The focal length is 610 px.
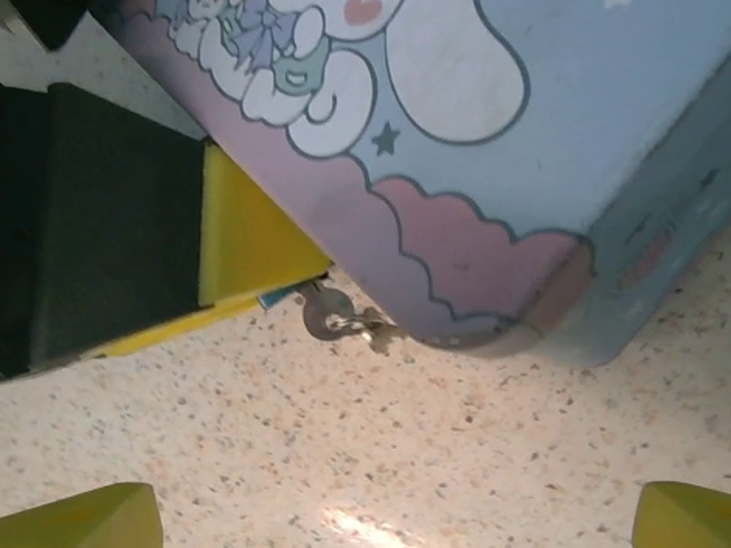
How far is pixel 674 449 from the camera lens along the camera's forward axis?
5.97 inches

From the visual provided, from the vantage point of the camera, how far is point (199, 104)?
135 mm

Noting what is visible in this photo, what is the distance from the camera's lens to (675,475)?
0.151 metres

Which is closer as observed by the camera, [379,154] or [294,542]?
[379,154]

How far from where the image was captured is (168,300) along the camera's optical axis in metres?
0.128

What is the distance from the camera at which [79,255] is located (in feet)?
0.413

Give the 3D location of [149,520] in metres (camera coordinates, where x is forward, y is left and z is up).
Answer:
(0.093, 0.033, -0.038)

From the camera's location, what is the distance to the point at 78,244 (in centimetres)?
12.6

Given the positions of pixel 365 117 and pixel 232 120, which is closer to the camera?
pixel 365 117

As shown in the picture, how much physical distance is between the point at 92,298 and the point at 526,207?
3.51 inches

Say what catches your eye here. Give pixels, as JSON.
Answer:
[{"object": "padlock", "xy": [267, 300]}, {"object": "small grey key", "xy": [329, 314]}]

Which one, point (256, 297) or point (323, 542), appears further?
point (323, 542)

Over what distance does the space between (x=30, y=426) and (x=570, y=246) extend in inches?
12.03

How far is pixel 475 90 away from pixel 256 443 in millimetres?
170

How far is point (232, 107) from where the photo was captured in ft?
0.420

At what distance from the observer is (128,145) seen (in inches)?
5.10

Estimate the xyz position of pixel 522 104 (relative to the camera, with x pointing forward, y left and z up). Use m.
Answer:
(0.089, -0.023, 0.025)

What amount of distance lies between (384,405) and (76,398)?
0.547 feet
